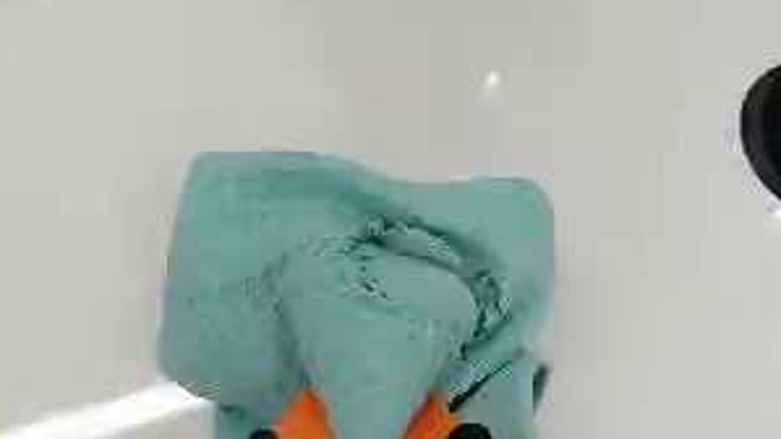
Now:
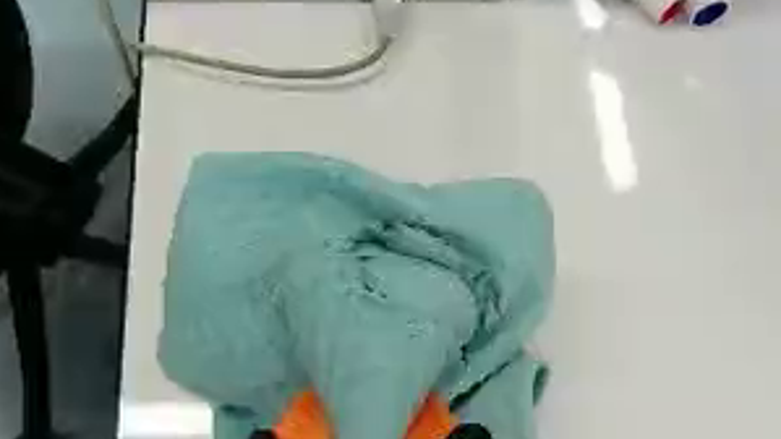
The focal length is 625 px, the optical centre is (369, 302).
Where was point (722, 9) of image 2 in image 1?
out of view
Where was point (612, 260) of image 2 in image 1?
out of view
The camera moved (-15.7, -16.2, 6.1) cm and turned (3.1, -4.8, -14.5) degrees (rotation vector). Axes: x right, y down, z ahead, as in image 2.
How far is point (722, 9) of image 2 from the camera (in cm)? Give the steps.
Match in image 1: out of view, so can't triangulate
Estimated depth ≈ 30.8 cm
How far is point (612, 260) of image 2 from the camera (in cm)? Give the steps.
Match in image 1: out of view, so can't triangulate
Estimated depth ≈ 27.2 cm
